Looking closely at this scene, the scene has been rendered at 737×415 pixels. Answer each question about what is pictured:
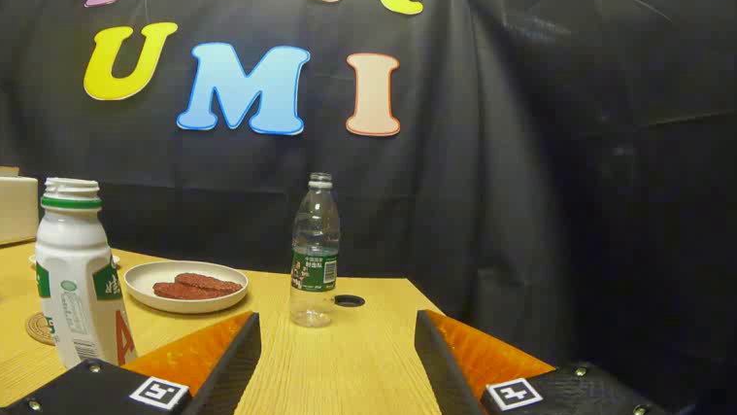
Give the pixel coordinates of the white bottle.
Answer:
[77, 276]

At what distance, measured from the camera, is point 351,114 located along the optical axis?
829 mm

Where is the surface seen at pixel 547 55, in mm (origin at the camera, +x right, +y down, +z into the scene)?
(459, -422, 620)

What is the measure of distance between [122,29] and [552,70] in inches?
51.26

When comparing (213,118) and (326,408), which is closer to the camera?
(326,408)

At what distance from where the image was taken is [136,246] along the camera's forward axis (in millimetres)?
703

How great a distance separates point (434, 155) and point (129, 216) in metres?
0.880

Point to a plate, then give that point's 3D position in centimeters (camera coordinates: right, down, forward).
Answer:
(185, 286), at (-24.9, 12.9, 37.7)

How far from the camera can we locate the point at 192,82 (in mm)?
724

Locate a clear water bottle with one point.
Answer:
(316,252)

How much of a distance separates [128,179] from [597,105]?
116.4 centimetres

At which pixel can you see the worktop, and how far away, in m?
(338,412), 0.202 m

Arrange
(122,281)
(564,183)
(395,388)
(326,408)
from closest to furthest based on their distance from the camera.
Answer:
(326,408), (395,388), (122,281), (564,183)

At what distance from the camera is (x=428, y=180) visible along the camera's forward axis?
2.877 feet

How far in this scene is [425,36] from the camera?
2.849 feet

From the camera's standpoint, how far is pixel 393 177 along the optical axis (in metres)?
0.858

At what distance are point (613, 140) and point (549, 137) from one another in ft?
0.637

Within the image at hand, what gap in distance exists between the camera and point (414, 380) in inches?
10.11

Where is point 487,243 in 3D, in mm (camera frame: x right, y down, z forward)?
(316, 111, 798)

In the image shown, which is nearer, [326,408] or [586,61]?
[326,408]

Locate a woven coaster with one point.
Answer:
(40, 328)

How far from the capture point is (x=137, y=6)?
653mm
